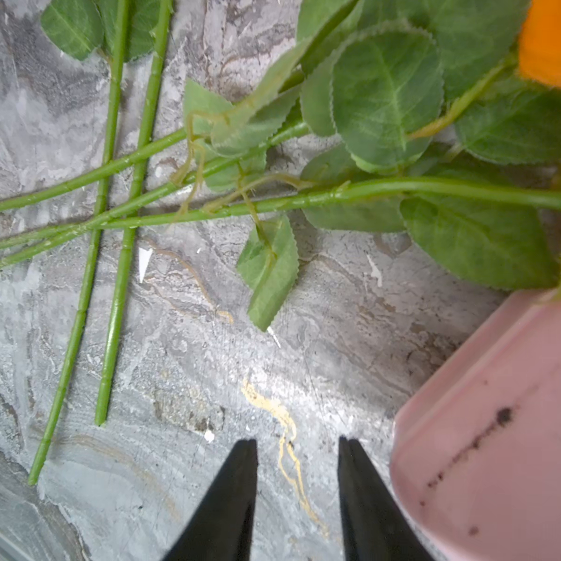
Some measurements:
<question>Is the gap between the fingertips and the stem at x=123, y=271 smaller than 6.8 cm?</question>
<answer>no</answer>
